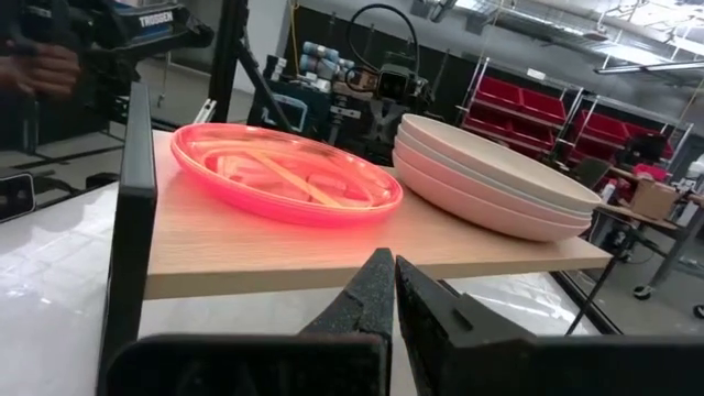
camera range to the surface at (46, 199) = 39.1 cm
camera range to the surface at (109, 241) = 36.5 cm
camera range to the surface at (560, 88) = 399.5 cm
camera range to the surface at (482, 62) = 400.1 cm
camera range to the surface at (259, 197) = 17.6 cm
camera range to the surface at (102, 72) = 72.0 cm
